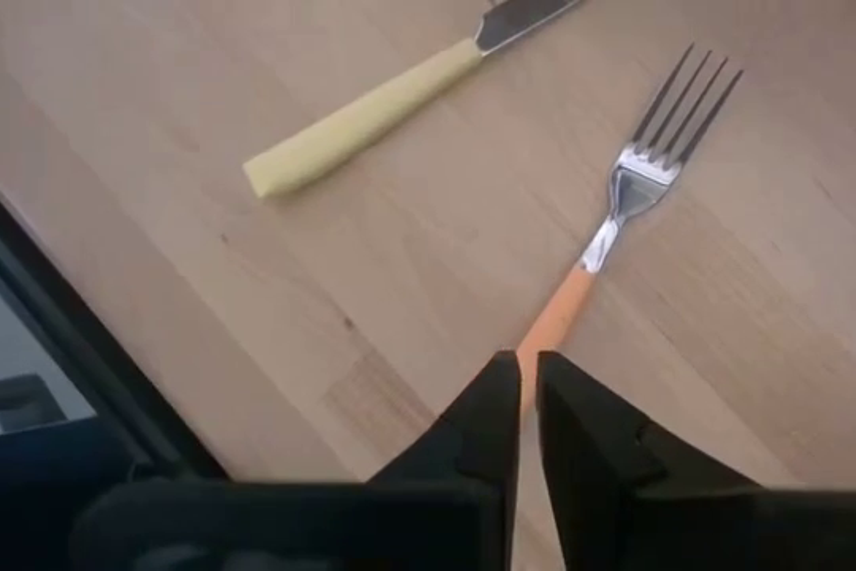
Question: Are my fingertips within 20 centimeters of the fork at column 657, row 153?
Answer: yes

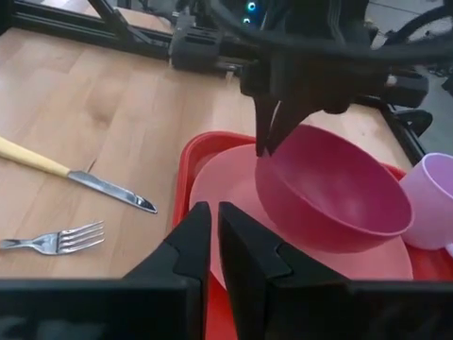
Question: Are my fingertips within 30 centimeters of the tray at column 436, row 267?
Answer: no

